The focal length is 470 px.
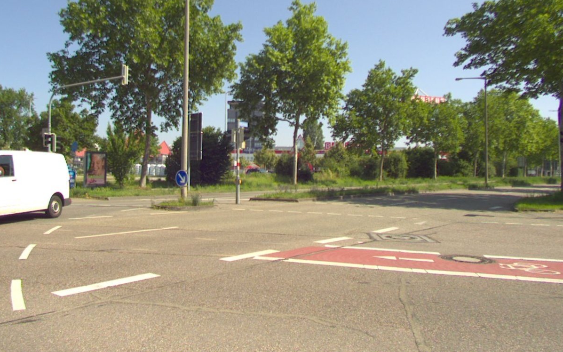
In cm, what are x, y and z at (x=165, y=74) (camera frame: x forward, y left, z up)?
(2593, 660, 562)

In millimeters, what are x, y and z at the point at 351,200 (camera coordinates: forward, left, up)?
(25147, -3474, -1211)

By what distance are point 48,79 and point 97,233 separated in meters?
15.8

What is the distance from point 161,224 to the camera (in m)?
13.7

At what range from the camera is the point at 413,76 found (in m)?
49.1

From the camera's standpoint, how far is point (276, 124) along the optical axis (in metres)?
38.7

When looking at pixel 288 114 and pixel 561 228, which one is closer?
pixel 561 228

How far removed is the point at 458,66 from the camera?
27166 millimetres

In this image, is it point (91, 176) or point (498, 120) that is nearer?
point (91, 176)

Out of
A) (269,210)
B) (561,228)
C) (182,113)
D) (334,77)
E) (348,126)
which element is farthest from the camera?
(348,126)

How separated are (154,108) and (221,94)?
22.2ft

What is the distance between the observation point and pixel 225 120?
68896 mm

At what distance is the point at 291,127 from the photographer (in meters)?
41.1

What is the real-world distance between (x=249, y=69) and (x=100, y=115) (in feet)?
43.1

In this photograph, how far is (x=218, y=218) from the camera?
52.5 feet

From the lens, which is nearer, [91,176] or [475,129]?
[91,176]

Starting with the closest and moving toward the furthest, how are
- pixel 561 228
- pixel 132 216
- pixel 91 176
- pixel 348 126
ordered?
pixel 132 216 → pixel 561 228 → pixel 91 176 → pixel 348 126

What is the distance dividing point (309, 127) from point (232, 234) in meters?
30.5

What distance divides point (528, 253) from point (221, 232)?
22.5 feet

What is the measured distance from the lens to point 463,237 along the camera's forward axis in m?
13.2

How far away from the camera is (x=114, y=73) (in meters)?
24.6

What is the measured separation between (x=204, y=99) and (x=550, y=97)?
19.0 meters

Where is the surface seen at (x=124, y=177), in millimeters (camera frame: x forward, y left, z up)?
(34509, 11925, -135)
